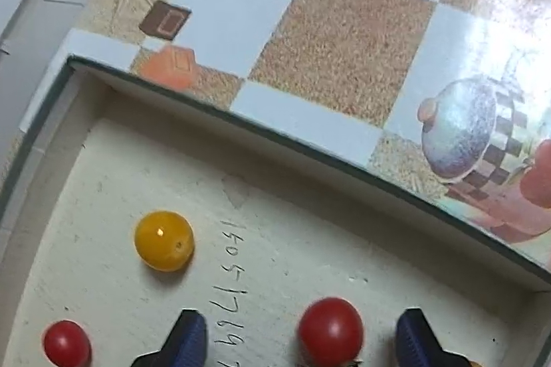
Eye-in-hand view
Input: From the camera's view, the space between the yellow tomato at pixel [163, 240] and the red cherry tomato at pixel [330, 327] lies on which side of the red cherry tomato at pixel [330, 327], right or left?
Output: left
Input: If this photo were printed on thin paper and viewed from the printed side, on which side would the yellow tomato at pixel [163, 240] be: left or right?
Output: left
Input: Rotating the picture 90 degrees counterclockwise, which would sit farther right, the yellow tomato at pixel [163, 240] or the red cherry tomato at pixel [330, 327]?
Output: the red cherry tomato
